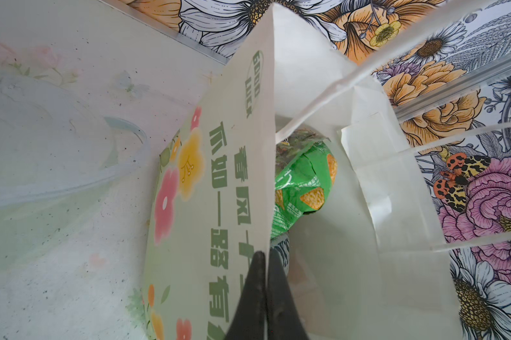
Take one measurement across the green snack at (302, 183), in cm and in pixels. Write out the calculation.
True span ≈ 7.9 cm
Endpoints: (286, 231), (319, 136)
Span in the image = sqrt((319 - 286)^2 + (231 - 136)^2) = 101 px
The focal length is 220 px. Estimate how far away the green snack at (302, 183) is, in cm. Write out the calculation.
Distance from the camera = focal length * true span / span in the image = 220 * 7.9 / 101 = 17.2 cm
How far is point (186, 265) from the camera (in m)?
0.145
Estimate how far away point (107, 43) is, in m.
0.328
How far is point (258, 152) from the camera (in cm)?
10.1
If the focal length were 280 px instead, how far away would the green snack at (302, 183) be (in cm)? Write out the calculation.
Distance from the camera = focal length * true span / span in the image = 280 * 7.9 / 101 = 21.9 cm
